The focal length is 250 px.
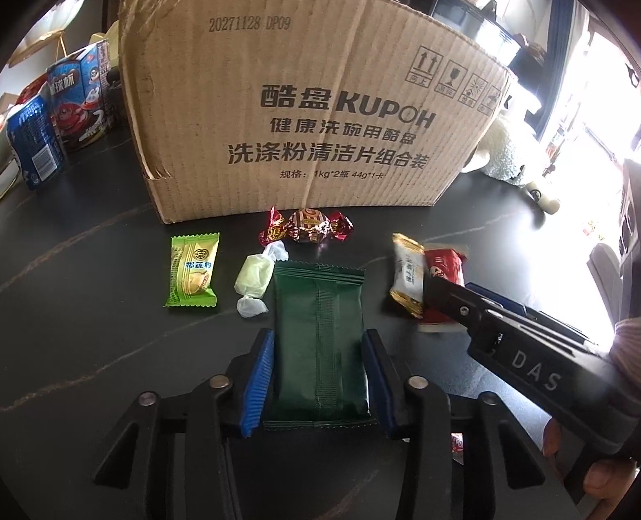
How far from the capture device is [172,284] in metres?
0.12

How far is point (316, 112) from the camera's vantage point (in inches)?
4.44

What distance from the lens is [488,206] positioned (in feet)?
0.86

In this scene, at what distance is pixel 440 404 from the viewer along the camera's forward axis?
0.06 meters

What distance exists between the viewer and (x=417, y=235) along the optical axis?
0.20 metres

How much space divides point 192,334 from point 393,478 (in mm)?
136

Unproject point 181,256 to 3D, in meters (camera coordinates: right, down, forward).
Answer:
(-0.080, -0.003, 0.129)

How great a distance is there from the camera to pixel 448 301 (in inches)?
4.96

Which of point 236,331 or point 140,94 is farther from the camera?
point 236,331

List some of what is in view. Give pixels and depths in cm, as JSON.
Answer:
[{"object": "dark green snack packet", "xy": [321, 342], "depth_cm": 12.1}, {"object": "light green packet", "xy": [193, 270], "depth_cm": 12.5}, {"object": "pale wrapped candy", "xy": [254, 280], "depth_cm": 13.3}, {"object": "cardboard box", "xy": [305, 109], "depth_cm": 11.0}, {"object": "red foil candy", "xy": [307, 230], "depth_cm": 15.2}]

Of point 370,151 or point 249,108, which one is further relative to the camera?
point 370,151

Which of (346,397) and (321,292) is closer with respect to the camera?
(346,397)

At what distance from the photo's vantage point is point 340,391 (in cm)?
10.8

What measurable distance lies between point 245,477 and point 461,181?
0.36 meters

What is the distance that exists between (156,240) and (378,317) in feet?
0.51

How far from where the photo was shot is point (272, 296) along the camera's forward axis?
14.0 centimetres

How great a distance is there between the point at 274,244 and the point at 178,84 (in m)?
0.11

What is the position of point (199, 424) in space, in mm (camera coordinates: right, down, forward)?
(-34, 46, 53)
